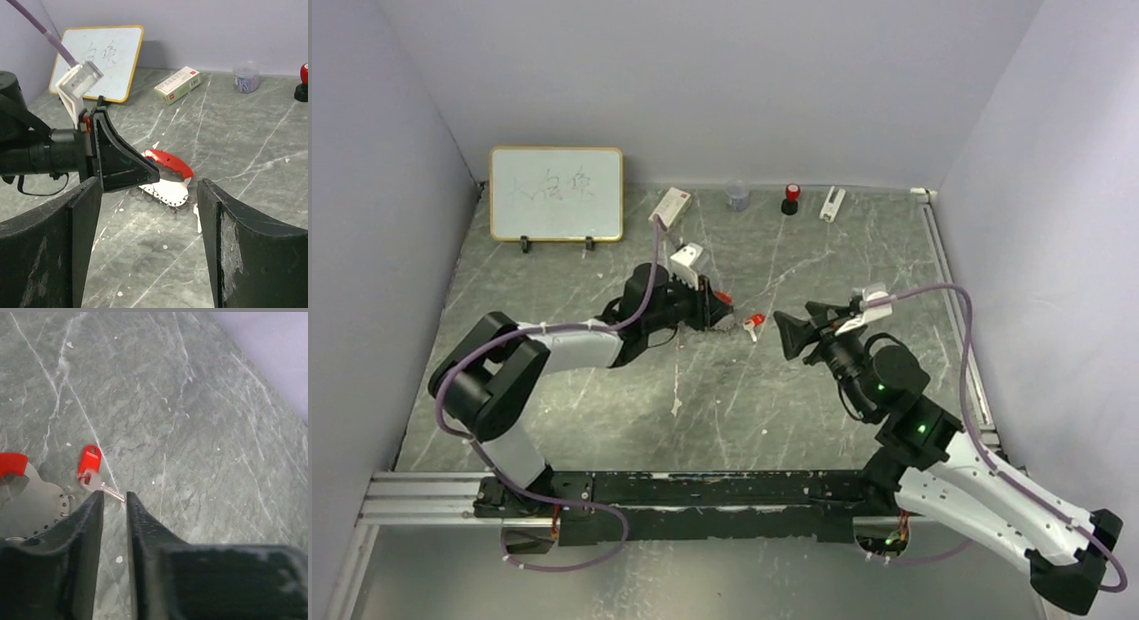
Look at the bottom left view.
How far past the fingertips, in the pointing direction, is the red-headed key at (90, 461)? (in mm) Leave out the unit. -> 97
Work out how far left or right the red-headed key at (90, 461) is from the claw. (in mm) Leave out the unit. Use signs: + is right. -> -40
